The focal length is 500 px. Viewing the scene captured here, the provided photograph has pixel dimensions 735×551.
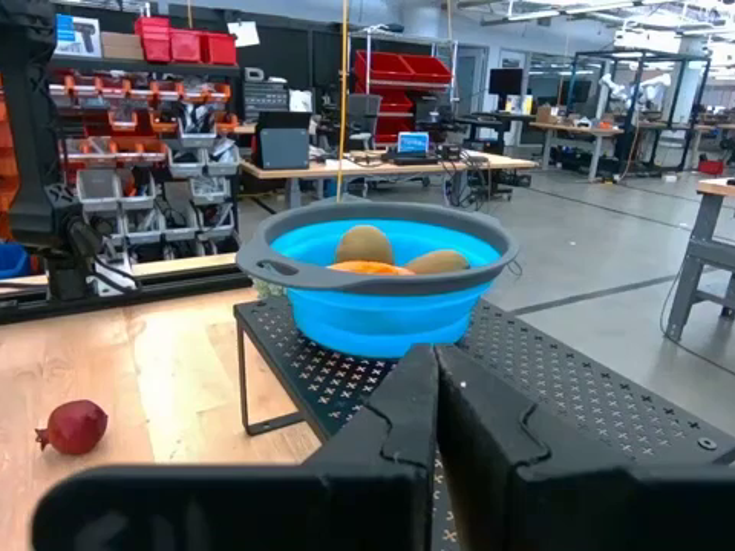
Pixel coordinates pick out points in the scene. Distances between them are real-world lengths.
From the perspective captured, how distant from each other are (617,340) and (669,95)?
4715 mm

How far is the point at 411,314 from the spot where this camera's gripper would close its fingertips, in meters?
0.22

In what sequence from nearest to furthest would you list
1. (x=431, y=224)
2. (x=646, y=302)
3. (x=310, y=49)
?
(x=431, y=224)
(x=646, y=302)
(x=310, y=49)

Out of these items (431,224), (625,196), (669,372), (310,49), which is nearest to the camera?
(431,224)

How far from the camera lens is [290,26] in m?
4.85

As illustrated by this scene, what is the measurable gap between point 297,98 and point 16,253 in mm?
3188

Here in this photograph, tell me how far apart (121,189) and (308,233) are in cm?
207.3

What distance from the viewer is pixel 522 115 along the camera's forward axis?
565.6cm

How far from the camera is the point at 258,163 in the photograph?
96.72 inches

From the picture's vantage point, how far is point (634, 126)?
19.309 feet

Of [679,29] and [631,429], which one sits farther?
[679,29]

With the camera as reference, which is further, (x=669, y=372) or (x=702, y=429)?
(x=669, y=372)

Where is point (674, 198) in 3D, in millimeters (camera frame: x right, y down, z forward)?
(3853, -970, 6071)

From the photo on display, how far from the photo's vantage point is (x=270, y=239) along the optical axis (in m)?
0.39

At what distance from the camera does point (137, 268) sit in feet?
2.81

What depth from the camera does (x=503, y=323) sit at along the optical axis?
43.2 centimetres

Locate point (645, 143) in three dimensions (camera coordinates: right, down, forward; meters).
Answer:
(3.561, -1.696, 6.216)

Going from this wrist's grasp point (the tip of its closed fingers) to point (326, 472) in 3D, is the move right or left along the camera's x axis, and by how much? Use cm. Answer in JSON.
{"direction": "left", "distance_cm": 1.7}

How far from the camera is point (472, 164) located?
2983mm

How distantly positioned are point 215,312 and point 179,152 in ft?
5.80

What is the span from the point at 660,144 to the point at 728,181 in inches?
179.70

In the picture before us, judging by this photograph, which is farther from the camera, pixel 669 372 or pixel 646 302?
pixel 646 302

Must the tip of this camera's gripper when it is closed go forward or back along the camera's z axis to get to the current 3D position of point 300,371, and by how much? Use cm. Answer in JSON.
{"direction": "forward", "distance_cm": 24.0}

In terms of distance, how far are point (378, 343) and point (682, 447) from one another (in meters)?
0.20

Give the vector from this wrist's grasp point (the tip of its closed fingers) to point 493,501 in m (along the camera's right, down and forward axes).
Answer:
(0.003, 0.010, -0.045)

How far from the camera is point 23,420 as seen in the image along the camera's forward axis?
1.638 ft

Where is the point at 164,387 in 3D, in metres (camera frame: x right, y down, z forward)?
(-0.227, 0.126, 0.561)
